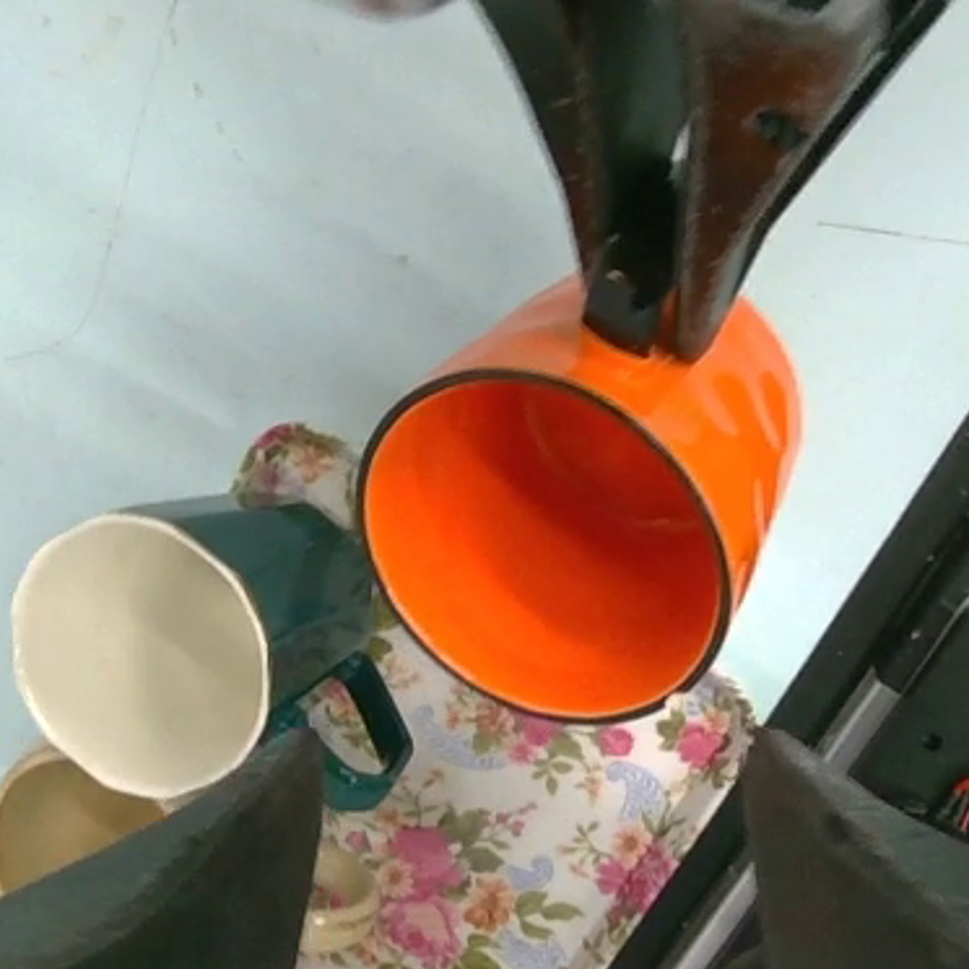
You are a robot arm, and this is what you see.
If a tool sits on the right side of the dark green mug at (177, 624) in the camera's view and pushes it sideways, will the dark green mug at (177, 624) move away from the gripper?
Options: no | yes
yes
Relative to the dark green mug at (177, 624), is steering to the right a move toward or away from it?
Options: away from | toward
away from
